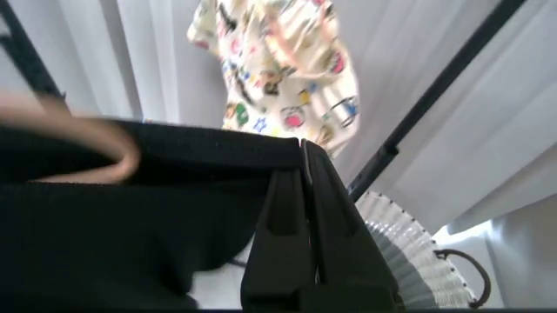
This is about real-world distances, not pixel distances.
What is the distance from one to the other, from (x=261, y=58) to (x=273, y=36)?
0.056 metres

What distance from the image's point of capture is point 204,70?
851mm

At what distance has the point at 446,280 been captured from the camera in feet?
2.524

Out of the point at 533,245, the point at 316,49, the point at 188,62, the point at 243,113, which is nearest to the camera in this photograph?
the point at 316,49

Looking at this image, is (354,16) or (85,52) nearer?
(354,16)

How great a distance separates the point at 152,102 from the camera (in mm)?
1013

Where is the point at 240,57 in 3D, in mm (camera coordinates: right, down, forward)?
(-57, -158, 454)

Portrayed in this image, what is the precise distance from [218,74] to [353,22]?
0.413 metres

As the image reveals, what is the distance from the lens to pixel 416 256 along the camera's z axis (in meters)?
0.841

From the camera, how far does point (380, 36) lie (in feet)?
2.166

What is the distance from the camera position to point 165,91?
951 mm

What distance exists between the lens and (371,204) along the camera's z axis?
863 mm

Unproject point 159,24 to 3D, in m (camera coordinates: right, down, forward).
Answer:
(-0.319, -0.359, 0.767)

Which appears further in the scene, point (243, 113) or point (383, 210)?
point (383, 210)

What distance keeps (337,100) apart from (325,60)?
0.049m

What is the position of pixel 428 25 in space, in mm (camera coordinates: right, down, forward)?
(339, -289, 618)

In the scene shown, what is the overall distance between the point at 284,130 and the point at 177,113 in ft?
2.238

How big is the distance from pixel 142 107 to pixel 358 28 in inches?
32.14

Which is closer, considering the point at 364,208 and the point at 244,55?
the point at 244,55

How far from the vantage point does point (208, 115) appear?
0.995m

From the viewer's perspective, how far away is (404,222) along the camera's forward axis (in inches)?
32.63

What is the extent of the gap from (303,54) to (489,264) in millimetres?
1483

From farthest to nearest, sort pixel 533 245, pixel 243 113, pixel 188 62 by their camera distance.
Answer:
pixel 533 245 → pixel 188 62 → pixel 243 113
